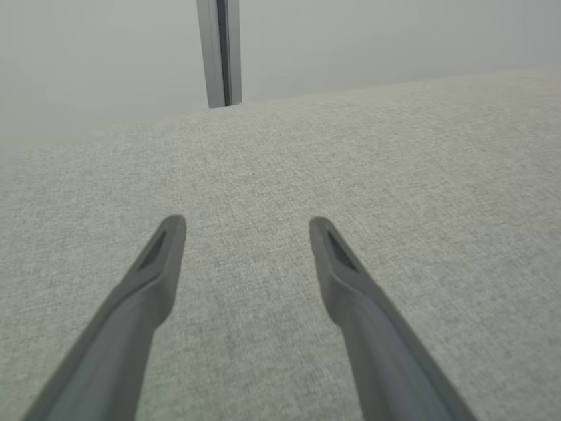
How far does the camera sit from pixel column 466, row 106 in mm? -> 278
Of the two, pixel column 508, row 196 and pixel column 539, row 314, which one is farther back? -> pixel column 508, row 196
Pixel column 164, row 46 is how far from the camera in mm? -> 494
